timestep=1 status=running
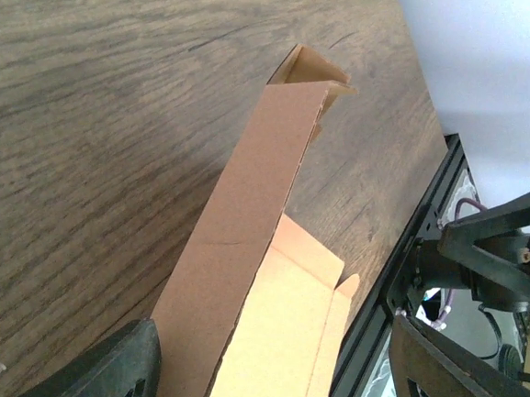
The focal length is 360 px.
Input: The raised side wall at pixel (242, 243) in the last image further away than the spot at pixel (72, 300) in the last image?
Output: no
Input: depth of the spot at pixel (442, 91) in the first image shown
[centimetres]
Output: Along the camera's viewing axis, the spot at pixel (442, 91) in the first image shown is 63.4 centimeters out.
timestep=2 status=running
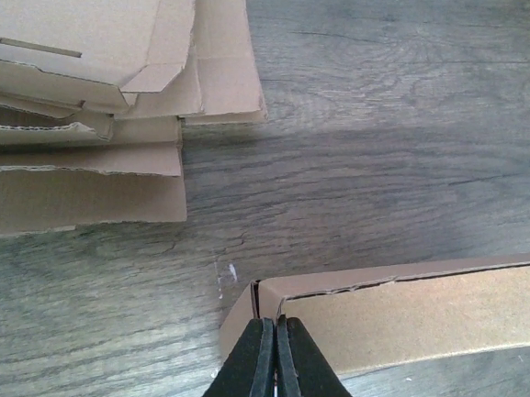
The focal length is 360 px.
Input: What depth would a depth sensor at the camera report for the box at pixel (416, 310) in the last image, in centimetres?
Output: The distance from the camera to the box at pixel (416, 310) in the last image is 10.8 centimeters.
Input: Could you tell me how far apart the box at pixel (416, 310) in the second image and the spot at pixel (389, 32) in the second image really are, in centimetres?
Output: Measured in 3D, the distance from the box at pixel (416, 310) in the second image to the spot at pixel (389, 32) in the second image is 28.5 centimeters.
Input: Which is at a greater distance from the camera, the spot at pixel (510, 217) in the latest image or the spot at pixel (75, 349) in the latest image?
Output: Of the spot at pixel (510, 217) in the latest image and the spot at pixel (75, 349) in the latest image, the more distant from the viewpoint is the spot at pixel (510, 217) in the latest image.
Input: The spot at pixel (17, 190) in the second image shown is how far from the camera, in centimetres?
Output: From the lens, the spot at pixel (17, 190) in the second image shown is about 19.9 centimeters away.
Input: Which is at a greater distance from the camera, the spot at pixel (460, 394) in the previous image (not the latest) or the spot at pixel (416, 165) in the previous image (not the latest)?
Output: Of the two, the spot at pixel (460, 394) in the previous image (not the latest) and the spot at pixel (416, 165) in the previous image (not the latest), the farther is the spot at pixel (416, 165) in the previous image (not the latest).
